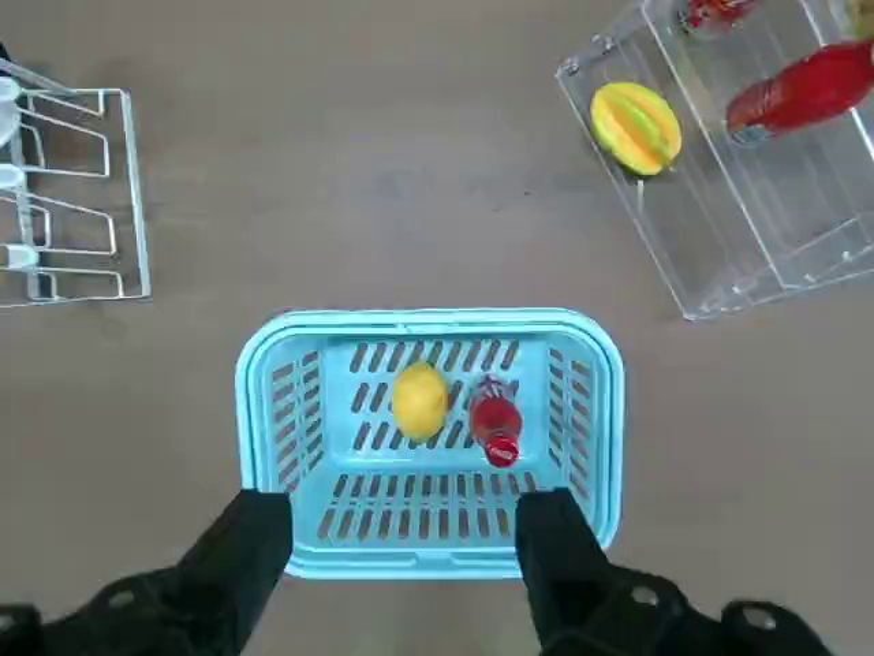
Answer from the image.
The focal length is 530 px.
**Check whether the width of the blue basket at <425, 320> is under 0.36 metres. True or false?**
True

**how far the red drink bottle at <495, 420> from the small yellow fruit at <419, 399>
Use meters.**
0.115 metres

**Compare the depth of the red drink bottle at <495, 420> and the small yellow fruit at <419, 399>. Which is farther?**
The small yellow fruit

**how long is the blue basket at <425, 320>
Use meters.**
0.324 metres

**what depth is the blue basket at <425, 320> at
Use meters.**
0.432 metres

